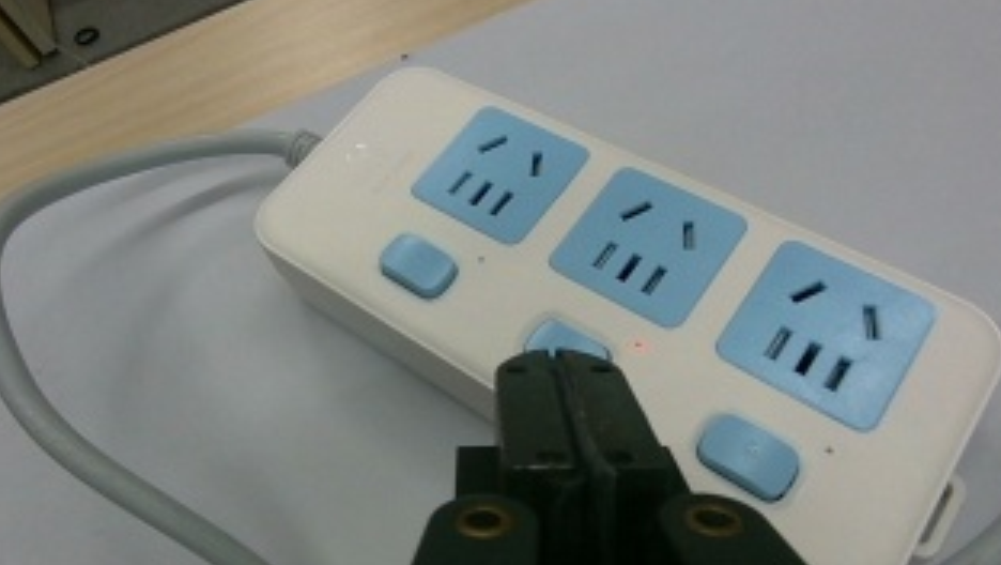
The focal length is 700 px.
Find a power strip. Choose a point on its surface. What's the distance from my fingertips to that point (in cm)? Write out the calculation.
Where the fingertips would meet: pixel (556, 406), depth ≈ 11.4 cm
Power strip: pixel (470, 229), depth ≈ 16.6 cm
Ahead = object depth − fingertip depth = 16.6 − 11.4 = 5.2 cm
Right of the fingertips ≈ -1.6 cm
Down from the fingertips ≈ -3.9 cm
Total distance = √(ahead² + right² + down²) = √(5.2² + (-1.6)² + (-3.9)²) = 6.7 cm
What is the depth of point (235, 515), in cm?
17.5
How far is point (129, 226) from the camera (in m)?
0.22
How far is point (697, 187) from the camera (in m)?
0.16
